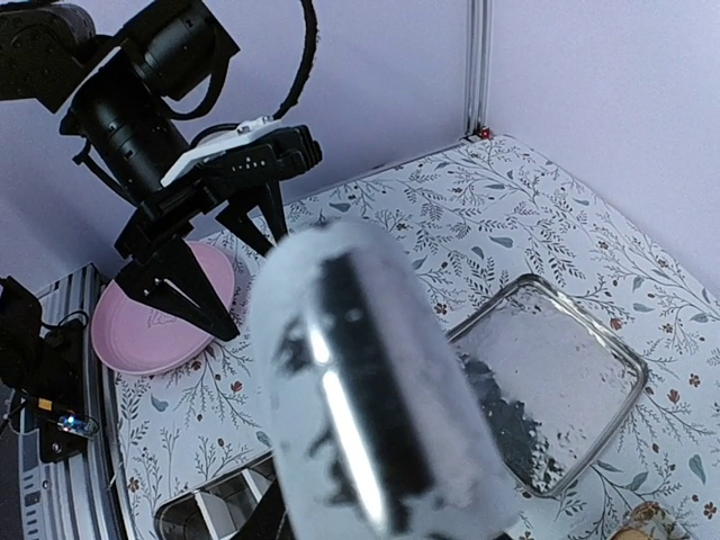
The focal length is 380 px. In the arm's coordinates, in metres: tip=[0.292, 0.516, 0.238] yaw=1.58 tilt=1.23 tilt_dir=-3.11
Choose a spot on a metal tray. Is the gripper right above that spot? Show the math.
Metal tray: pixel (488, 334)
Going straight down, the gripper lands at: (391, 534)
Error right in the picture ≈ 0.109 m
Error up in the picture ≈ 0.182 m
Picture right, in the arm's axes = (cos(yaw), sin(yaw)) = (cos(1.58), sin(1.58)) = (-0.009, 1.000)
Picture up, in the arm's axes = (-sin(yaw), cos(yaw)) = (-1.000, -0.009)
Move = error right × picture right + error up × picture up = 0.109 × (-0.009, 1.000) + 0.182 × (-1.000, -0.009) = (-0.183, 0.107) m
Goal = tip + move = (0.292, 0.516) + (-0.183, 0.107) = (0.109, 0.623) m
Length of the move = √((-0.183)² + 0.107²) = 0.212 m
Lined up (within 0.02 m)? 0.212 ≥ 0.02, so no
